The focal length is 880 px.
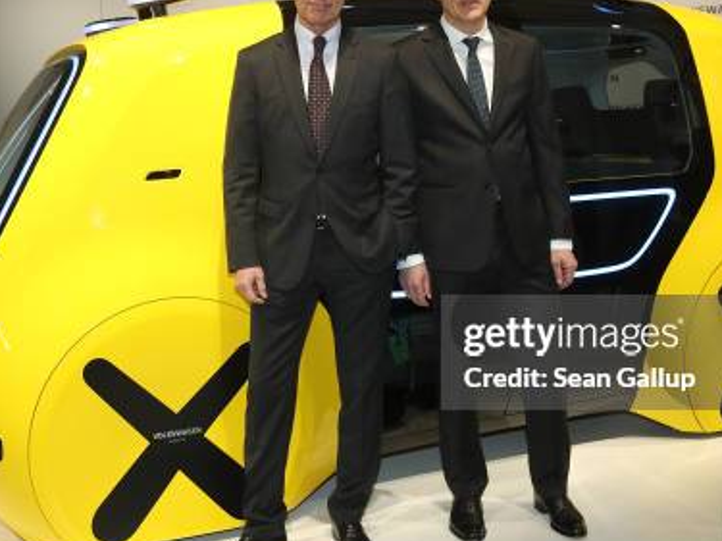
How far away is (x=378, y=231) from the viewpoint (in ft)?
7.27

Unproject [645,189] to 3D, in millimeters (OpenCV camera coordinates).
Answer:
(937, -268, 2911)

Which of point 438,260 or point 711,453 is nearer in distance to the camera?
point 438,260

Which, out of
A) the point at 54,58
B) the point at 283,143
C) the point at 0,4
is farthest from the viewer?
the point at 0,4

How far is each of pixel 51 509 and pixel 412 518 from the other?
102cm

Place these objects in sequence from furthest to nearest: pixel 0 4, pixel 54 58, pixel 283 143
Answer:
pixel 0 4
pixel 54 58
pixel 283 143

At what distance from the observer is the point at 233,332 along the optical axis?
7.87 ft

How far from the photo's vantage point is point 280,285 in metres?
2.18

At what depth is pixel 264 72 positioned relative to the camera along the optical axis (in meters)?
2.18

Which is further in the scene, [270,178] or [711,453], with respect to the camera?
[711,453]

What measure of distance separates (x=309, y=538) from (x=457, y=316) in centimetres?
75

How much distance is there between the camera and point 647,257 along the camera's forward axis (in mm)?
2934

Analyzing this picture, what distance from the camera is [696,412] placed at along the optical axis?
3107 mm

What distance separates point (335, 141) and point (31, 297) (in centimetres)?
88

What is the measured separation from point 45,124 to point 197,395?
83cm

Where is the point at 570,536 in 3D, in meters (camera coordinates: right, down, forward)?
(0.57, 0.73, 2.47)

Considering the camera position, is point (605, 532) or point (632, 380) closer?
point (605, 532)

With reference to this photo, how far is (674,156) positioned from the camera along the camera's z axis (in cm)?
298

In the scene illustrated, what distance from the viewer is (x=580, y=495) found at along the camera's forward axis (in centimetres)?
273

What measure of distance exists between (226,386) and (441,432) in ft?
2.00

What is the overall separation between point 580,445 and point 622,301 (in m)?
0.56

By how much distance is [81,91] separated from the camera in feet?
7.60

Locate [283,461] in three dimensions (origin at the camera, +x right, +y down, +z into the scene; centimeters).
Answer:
(-20, 50, 233)
